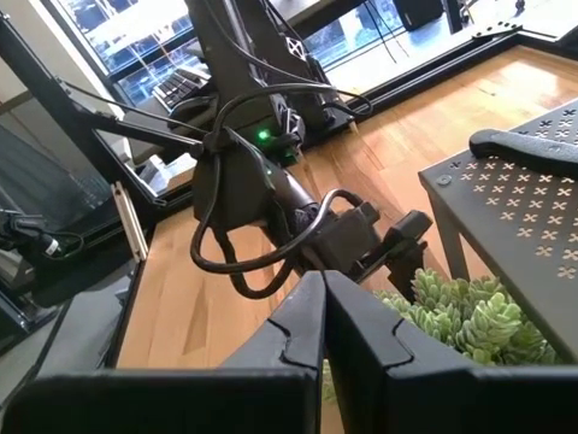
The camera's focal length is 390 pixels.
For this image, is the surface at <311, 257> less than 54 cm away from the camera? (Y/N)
Y.

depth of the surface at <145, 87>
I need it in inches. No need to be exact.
Approx. 139 in.

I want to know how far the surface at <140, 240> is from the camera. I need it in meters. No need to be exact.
Approx. 0.68 m.

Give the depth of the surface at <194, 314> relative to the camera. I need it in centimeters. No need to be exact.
Approx. 50 cm.

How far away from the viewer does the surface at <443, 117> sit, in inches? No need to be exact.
Approx. 23 in.

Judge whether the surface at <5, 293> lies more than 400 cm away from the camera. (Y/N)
N.

